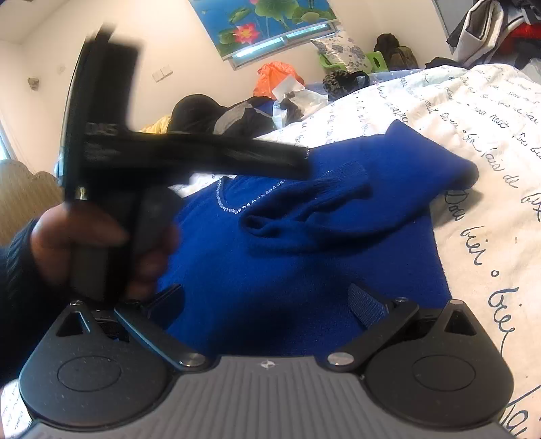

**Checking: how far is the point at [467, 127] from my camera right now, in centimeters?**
22.9 cm

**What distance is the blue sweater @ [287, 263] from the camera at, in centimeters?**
19.3 cm

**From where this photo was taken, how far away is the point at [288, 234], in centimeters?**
21.1 cm

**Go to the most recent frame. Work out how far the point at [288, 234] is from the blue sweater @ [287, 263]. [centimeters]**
2.8 cm

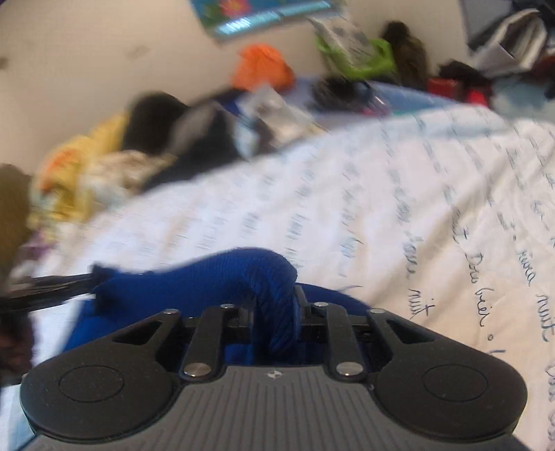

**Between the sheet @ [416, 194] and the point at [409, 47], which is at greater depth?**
The point at [409, 47]

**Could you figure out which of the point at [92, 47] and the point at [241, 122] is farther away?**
The point at [92, 47]

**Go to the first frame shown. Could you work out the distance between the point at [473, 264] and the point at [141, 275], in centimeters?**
19.7 cm

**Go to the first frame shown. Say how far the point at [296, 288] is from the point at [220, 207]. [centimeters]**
22.8 cm

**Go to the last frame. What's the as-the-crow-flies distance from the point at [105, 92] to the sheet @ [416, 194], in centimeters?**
222.0 cm

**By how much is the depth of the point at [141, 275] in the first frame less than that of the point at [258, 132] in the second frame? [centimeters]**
46.0 cm

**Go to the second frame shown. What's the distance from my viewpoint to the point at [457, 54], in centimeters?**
131.0 cm

